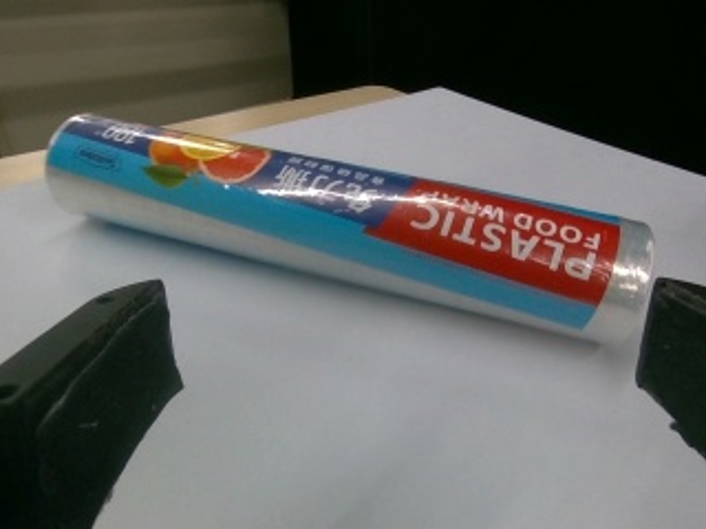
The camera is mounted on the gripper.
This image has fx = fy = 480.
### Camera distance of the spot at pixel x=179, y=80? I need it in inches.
~59.1 in.

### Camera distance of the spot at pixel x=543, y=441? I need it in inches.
~7.4 in.

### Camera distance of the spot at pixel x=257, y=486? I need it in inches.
~6.6 in.

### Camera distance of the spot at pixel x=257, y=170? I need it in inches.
~9.3 in.

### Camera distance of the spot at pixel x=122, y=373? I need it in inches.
~2.9 in.

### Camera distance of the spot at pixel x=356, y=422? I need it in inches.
~7.5 in.

